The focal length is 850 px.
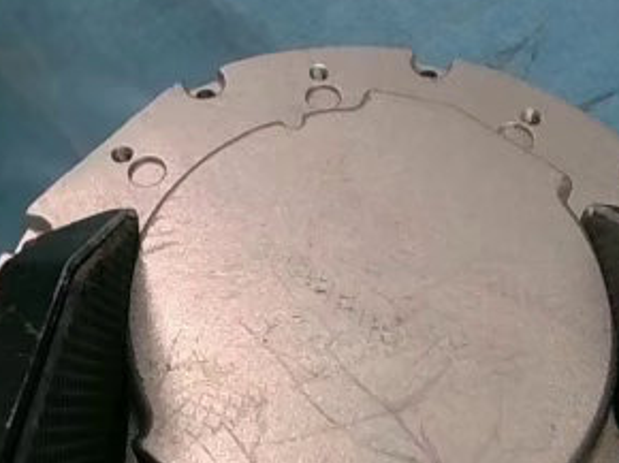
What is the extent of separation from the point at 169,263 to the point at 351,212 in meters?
0.022

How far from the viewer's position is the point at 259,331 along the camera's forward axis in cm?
9.2

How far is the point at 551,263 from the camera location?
9.8cm

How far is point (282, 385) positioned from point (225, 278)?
0.015 metres

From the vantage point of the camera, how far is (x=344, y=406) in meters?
0.087

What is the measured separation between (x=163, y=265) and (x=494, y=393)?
39 millimetres

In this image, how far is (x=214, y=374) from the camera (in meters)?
0.089

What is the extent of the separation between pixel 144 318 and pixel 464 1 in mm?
130

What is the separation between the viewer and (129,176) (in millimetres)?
108

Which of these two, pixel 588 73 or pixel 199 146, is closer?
pixel 199 146

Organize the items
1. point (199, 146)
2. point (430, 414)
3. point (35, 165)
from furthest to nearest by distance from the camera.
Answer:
point (35, 165) > point (199, 146) > point (430, 414)

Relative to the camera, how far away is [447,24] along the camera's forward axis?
0.190m

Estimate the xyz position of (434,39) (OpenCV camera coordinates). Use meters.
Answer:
(0.028, -0.043, 0.187)

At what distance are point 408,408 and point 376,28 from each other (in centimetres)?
11.8

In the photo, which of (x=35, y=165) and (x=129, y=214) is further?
(x=35, y=165)

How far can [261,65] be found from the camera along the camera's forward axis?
12.0 centimetres

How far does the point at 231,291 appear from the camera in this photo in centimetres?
9.5

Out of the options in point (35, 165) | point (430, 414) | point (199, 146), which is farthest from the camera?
point (35, 165)

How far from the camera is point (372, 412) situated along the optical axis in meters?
0.087

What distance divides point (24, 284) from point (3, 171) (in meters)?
0.091

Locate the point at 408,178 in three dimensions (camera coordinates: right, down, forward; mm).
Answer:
(12, -7, 105)

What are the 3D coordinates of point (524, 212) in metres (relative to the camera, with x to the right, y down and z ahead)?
(0.025, -0.002, 0.102)
